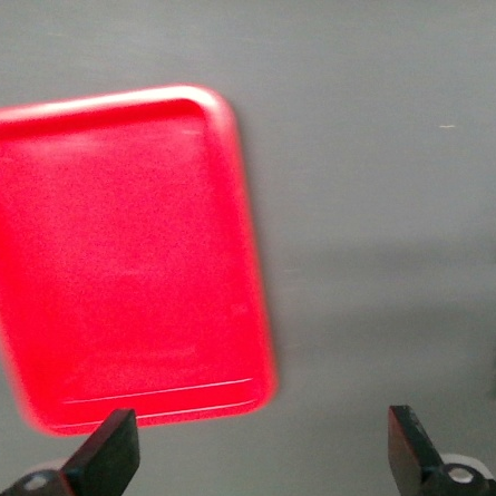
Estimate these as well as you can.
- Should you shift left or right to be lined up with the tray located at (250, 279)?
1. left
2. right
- 1
